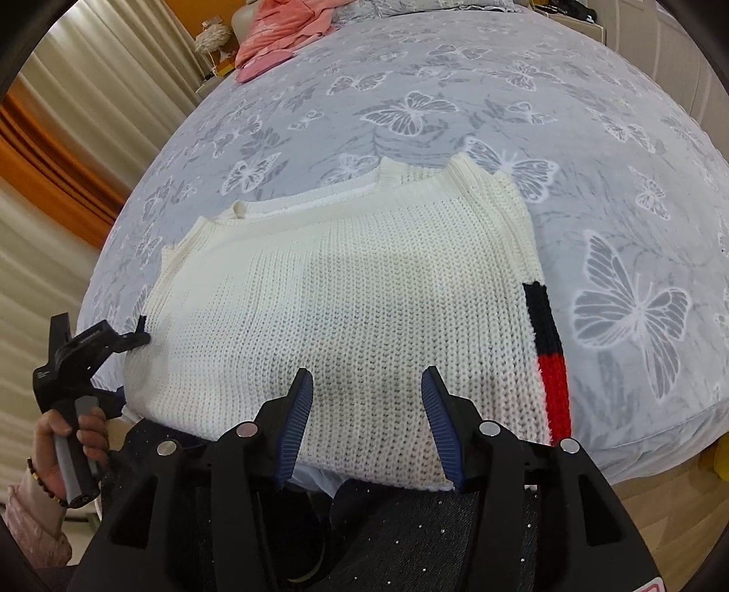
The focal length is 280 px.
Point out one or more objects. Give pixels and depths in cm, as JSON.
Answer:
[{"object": "bed", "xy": [455, 91], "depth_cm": 33.5}]

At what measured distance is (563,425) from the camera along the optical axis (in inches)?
4.44

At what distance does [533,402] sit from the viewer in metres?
0.122

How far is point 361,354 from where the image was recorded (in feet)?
0.583

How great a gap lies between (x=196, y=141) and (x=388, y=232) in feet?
2.445

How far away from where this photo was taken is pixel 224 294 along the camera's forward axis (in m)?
0.252

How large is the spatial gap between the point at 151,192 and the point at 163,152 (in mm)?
332

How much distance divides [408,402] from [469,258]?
10.1cm

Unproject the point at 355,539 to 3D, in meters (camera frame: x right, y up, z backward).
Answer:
(-0.008, -0.164, -0.150)

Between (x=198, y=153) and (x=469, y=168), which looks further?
(x=198, y=153)

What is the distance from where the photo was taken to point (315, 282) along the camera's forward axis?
221 millimetres

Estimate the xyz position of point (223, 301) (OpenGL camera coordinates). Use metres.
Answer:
(-0.138, 0.005, -0.248)

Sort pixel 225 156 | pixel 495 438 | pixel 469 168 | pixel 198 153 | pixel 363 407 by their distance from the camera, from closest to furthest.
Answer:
pixel 495 438, pixel 363 407, pixel 469 168, pixel 225 156, pixel 198 153

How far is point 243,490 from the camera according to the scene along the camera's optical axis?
53mm

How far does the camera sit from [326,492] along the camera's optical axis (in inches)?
8.08

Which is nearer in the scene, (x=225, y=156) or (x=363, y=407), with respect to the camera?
(x=363, y=407)

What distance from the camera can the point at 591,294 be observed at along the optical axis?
0.589ft

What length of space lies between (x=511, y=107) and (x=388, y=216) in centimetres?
28.7
